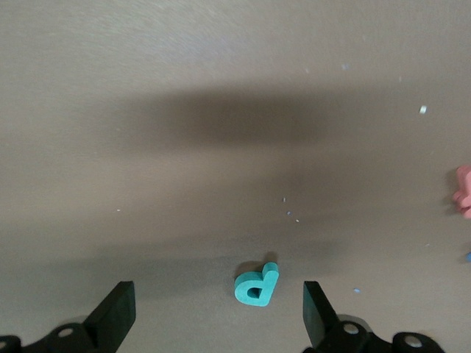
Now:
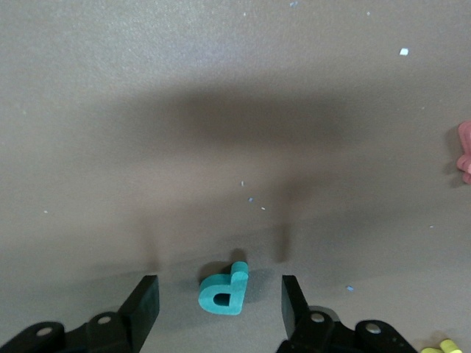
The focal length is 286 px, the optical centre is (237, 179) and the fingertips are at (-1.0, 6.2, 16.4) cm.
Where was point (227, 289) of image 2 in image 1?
[259, 284]
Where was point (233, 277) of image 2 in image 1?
[267, 275]
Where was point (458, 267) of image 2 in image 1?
[444, 278]
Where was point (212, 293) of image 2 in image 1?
[247, 287]
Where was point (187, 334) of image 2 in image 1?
[217, 321]
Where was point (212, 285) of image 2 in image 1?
[247, 280]
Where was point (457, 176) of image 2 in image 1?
[451, 207]
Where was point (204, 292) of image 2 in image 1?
[240, 286]
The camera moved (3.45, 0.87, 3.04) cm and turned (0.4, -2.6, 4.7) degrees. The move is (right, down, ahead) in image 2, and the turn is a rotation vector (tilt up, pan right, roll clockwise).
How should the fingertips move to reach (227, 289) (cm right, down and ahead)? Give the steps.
Match in image 1: (259, 284)
Lens distortion: small
With the camera's turn undone = (259, 284) rotated by (-0.4, 2.6, -4.7) degrees = (281, 284)
Parallax in x = 281 - 227 = 54 px
Pixels from centre = 281 - 237 = 44 px
Depth = (focal length · move right - pixels from centre · move ahead) / parallax = (286 · 3.45 - 44 · 3.04) / 54 = (986.7 - 133.76) / 54 = 852.94 / 54 = 15.8 cm
Right of the camera = (x - centre x) · depth / focal length = (227 - 237) · 15.8 / 286 = -0.6 cm
Down from the camera = (y - centre y) · depth / focal length = (289 - 179) · 15.8 / 286 = 6.1 cm
From the fingertips = (right, down, depth) - fingertips = (-0.6, 6.1, 15.8) - (-1.0, 6.2, 16.4) = (0.4, -0.1, -0.6) cm
Between the fingers? yes
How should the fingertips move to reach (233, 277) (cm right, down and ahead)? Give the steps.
Match in image 1: (267, 275)
Lens distortion: small
With the camera's turn undone = (267, 275) rotated by (-0.4, 2.6, -4.7) degrees = (288, 275)
Parallax in x = 288 - 233 = 55 px
Pixels from centre = 288 - 237 = 51 px
Depth = (focal length · move right - pixels from centre · move ahead) / parallax = (286 · 3.45 - 51 · 3.04) / 55 = (986.7 - 155.04) / 55 = 831.66 / 55 = 15.1 cm
Right of the camera = (x - centre x) · depth / focal length = (233 - 237) · 15.1 / 286 = -0.2 cm
Down from the camera = (y - centre y) · depth / focal length = (277 - 179) · 15.1 / 286 = 5.2 cm
From the fingertips = (right, down, depth) - fingertips = (-0.2, 5.2, 15.1) - (-1.0, 6.2, 16.4) = (0.8, -1.0, -1.3) cm
Between the fingers? maybe
